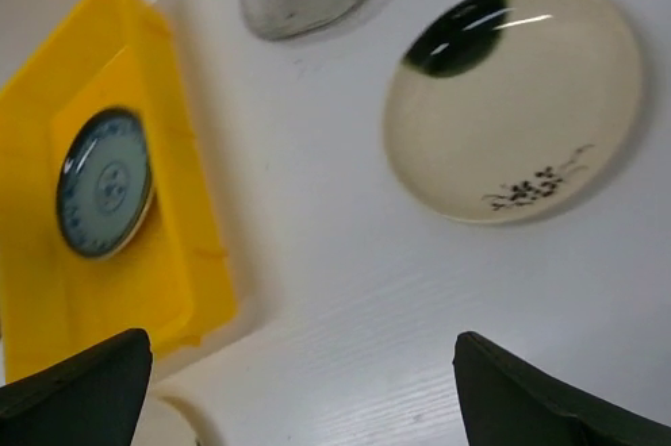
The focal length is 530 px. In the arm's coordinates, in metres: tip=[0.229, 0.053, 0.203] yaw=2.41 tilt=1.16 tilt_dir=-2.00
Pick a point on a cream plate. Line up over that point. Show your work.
Cream plate: at (514, 97)
Going straight down, the gripper lands at: (505, 362)
Gap right in the picture ≈ 0.017 m
Gap up in the picture ≈ 0.161 m
Picture right, in the arm's axes = (cos(yaw), sin(yaw)) = (cos(2.41), sin(2.41)) = (-0.744, 0.668)
Picture up, in the arm's axes = (-sin(yaw), cos(yaw)) = (-0.668, -0.744)
Move = gap right × picture right + gap up × picture up = 0.017 × (-0.744, 0.668) + 0.161 × (-0.668, -0.744) = (-0.120, -0.108) m
New position = tip + move = (0.229, 0.053) + (-0.120, -0.108) = (0.109, -0.055) m
Distance to move = √((-0.120)² + (-0.108)²) = 0.161 m
Lined up to begin with (within 0.02 m)? 0.161 ≥ 0.02, so no
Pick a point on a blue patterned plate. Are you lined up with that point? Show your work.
Blue patterned plate: at (106, 181)
Going straight down, the gripper lands at: (505, 362)
Gap right in the picture ≈ -0.370 m
Gap up in the picture ≈ 0.182 m
Picture right, in the arm's axes = (cos(yaw), sin(yaw)) = (cos(2.41), sin(2.41)) = (-0.744, 0.668)
Picture up, in the arm's axes = (-sin(yaw), cos(yaw)) = (-0.668, -0.744)
Move = gap right × picture right + gap up × picture up = -0.370 × (-0.744, 0.668) + 0.182 × (-0.668, -0.744) = (0.154, -0.383) m
New position = tip + move = (0.229, 0.053) + (0.154, -0.383) = (0.383, -0.330) m
Distance to move = √(0.154² + (-0.383)²) = 0.413 m
Lined up (within 0.02 m)? 0.413 ≥ 0.02, so no
